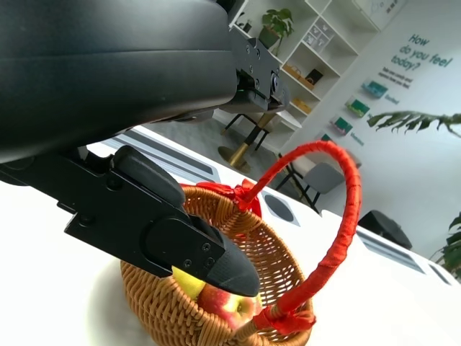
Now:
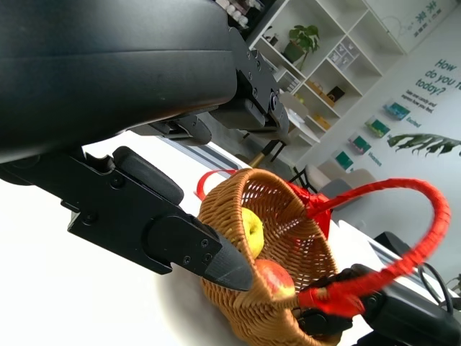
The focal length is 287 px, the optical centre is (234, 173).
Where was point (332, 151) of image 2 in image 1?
[315, 134]
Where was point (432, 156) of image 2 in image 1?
[411, 133]
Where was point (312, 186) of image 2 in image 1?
[298, 172]
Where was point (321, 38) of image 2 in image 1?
[295, 21]
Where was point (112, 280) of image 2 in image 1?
[64, 327]
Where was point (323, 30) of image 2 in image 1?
[296, 13]
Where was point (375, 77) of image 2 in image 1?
[352, 56]
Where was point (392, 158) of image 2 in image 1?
[373, 138]
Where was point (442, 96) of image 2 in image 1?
[417, 71]
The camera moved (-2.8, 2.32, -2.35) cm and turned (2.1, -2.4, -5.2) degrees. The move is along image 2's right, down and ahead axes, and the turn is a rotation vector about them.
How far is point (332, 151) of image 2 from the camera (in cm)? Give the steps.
Same point in image 1: (315, 134)
Lens distortion: small
With the camera's turn undone = (315, 134) rotated by (-2.1, 2.4, 5.2) degrees = (331, 152)
Parallax in x = 331 − 332 = -1 px, too small to triangulate
Depth by eye ≈ 368.2 cm
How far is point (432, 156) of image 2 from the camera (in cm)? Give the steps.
Same point in image 1: (411, 133)
Lens distortion: small
With the camera's turn undone = (411, 133) rotated by (-2.1, 2.4, 5.2) degrees = (430, 160)
Parallax in y = 160 − 156 = 4 px, too small to triangulate
Depth by eye ≈ 262.9 cm
